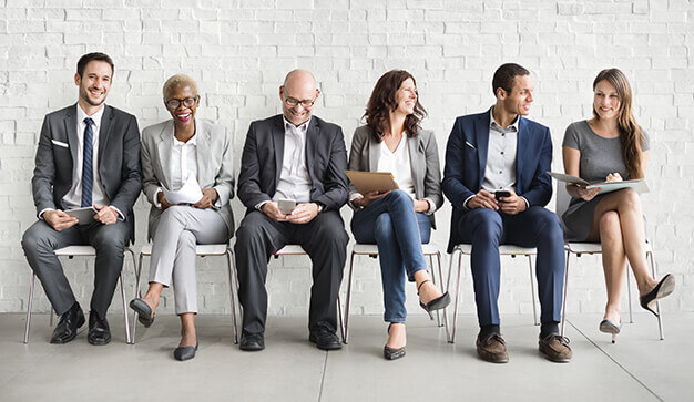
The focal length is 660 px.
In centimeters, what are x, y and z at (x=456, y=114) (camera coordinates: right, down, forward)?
(67, -53, 406)

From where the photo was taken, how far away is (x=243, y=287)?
128 inches

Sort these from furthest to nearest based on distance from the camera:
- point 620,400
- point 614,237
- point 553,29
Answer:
point 553,29 → point 614,237 → point 620,400

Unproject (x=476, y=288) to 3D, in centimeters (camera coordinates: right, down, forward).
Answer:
(61, 42, 314)

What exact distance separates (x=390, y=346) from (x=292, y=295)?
3.95 ft

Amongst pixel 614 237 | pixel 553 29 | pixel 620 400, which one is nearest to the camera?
pixel 620 400

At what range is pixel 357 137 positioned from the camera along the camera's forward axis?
12.0 feet

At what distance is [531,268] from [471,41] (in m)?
1.43

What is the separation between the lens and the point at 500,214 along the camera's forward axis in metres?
3.41

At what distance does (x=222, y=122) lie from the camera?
161 inches

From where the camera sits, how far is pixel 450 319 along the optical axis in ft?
12.8

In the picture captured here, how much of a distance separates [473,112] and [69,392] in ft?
8.85

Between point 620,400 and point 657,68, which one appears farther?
point 657,68

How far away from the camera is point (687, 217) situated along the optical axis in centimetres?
408

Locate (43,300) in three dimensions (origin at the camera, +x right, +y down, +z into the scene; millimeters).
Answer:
(-1911, 629, 4164)

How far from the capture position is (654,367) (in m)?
2.88

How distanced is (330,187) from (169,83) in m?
1.07

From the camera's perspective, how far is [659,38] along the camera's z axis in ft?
13.3

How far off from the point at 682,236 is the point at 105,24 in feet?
12.4

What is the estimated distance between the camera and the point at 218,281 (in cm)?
414

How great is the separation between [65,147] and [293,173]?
50.3 inches

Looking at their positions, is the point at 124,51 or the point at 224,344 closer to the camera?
the point at 224,344
